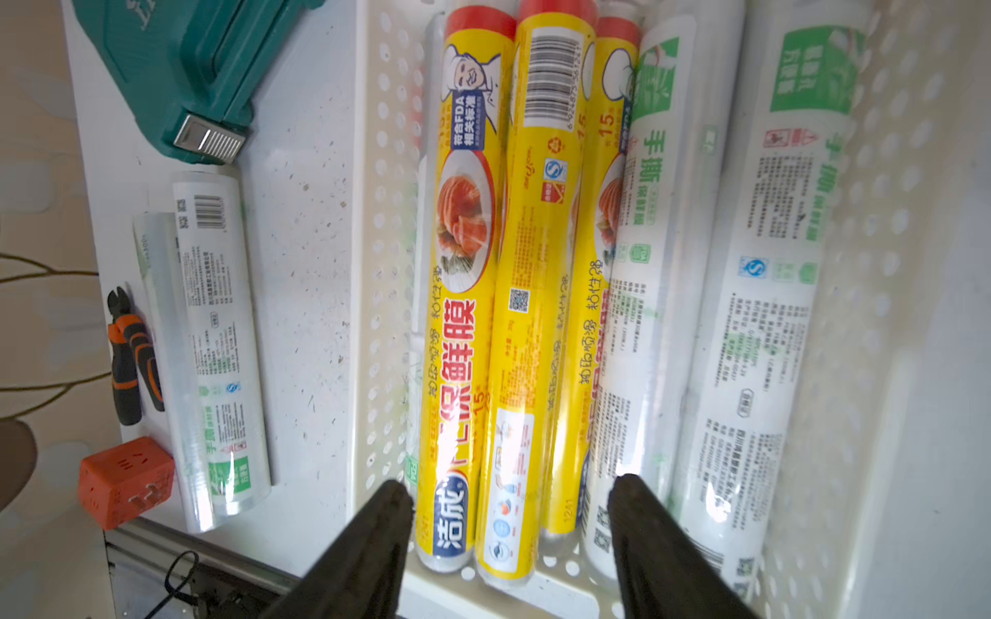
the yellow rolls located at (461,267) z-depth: 19 cm
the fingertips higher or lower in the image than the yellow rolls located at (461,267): lower
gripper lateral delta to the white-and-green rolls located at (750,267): 12 cm to the right
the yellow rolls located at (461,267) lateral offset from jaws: 2 cm to the left
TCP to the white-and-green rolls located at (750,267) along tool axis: 10 cm
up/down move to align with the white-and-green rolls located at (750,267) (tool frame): 3 cm up
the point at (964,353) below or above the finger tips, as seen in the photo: above
